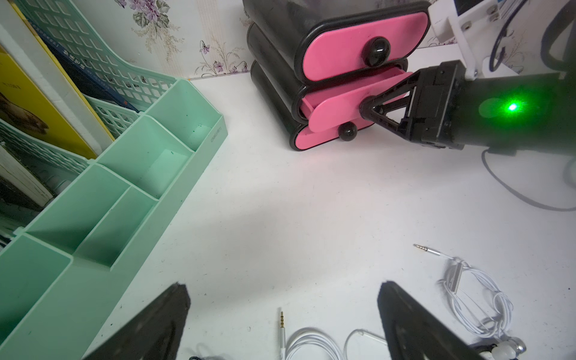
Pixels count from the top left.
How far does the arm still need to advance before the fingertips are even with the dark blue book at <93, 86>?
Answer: Close to 263 millimeters.
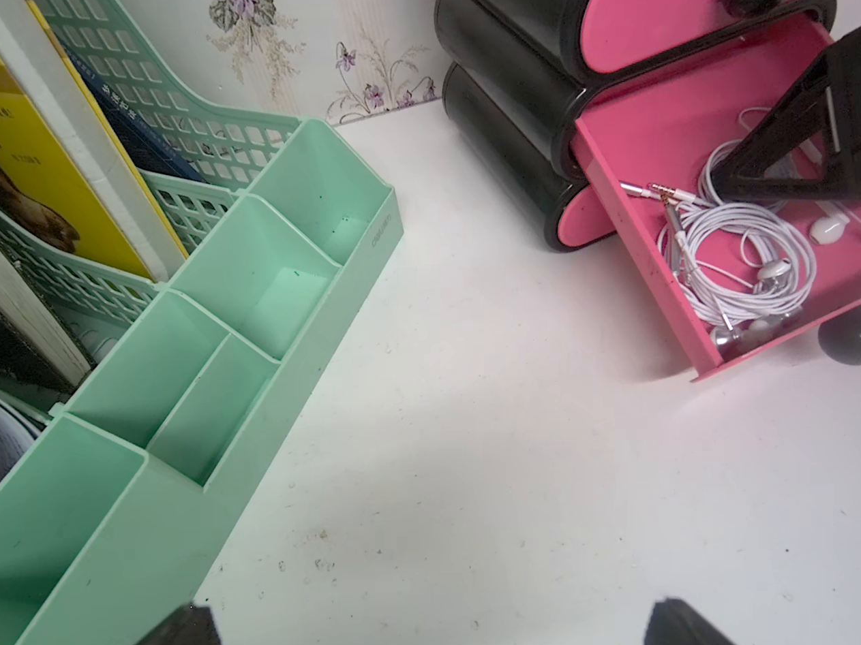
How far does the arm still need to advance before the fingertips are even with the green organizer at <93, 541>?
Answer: Close to 77 millimeters.
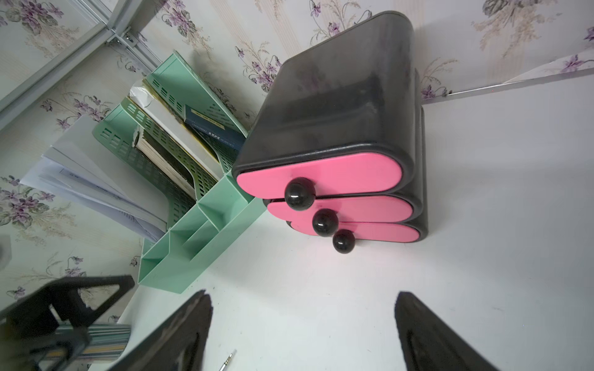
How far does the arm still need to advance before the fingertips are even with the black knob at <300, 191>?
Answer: Close to 109 millimeters.
